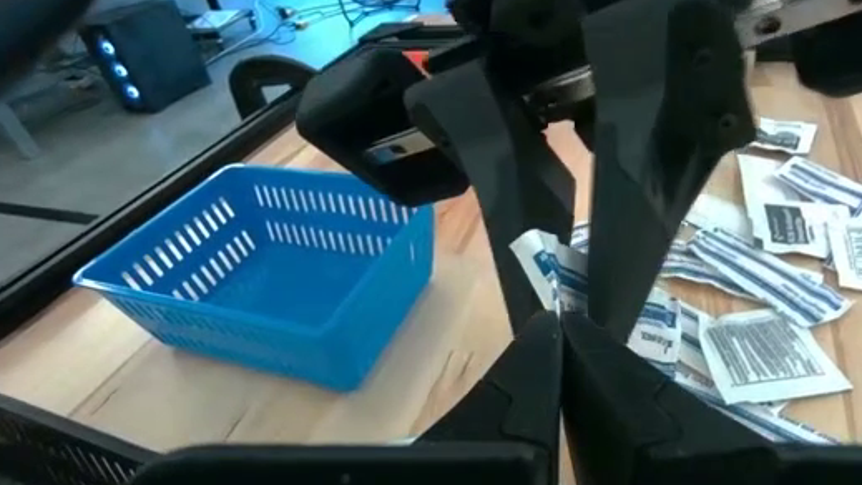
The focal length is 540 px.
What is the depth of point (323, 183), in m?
0.318
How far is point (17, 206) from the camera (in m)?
2.247
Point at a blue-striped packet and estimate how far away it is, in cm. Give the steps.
Position in the image: (771, 279)
Edge pixels: (699, 231), (833, 318)
Size in the image = √((833 − 699)² + (318 − 231)²) = 160 px
True size ≈ 8.5 cm
Distance from the camera = focal length × true size / size in the image = 540 × 8.5 / 160 = 28.7 cm
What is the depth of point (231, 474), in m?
0.035
